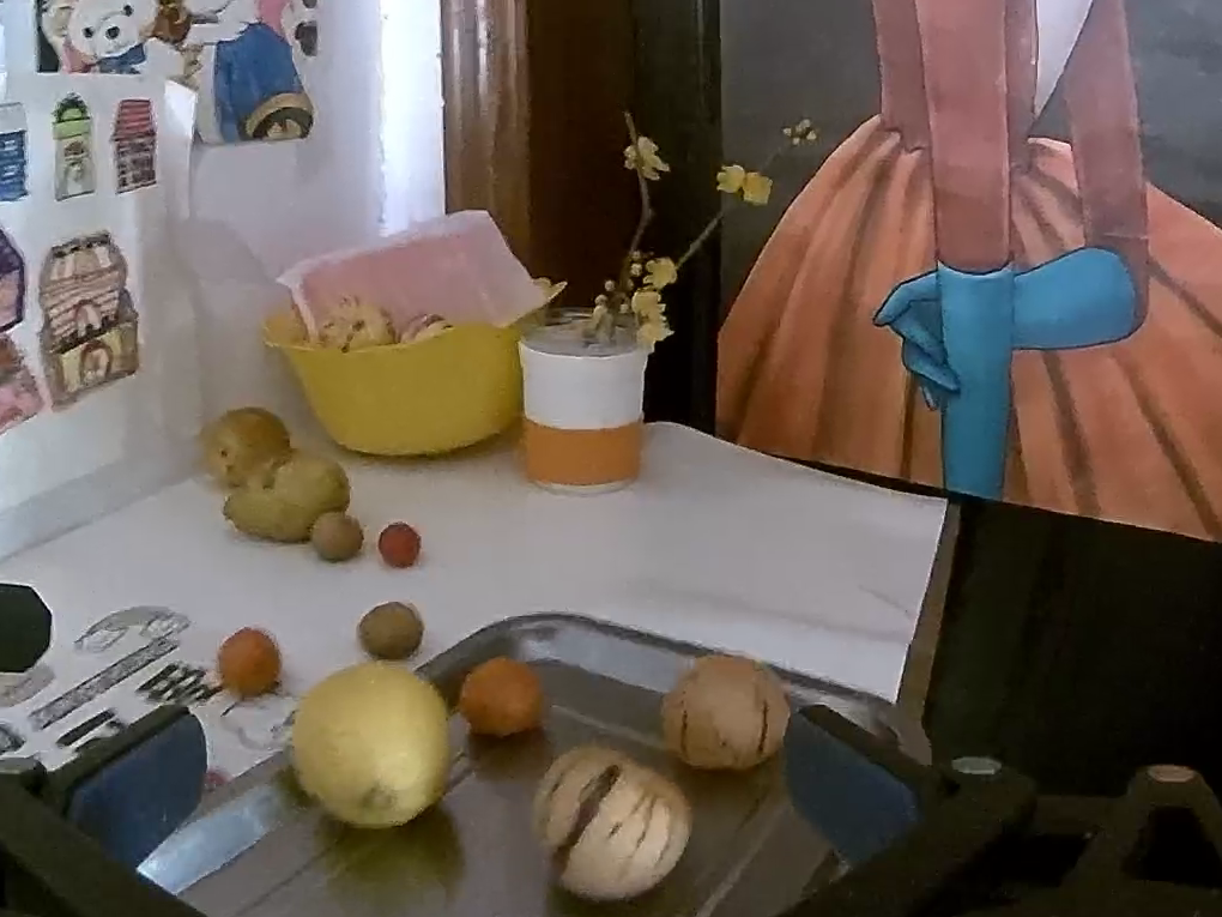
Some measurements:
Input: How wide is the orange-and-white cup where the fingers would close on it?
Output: about 0.075 m
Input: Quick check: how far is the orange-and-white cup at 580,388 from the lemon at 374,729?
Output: about 0.313 m
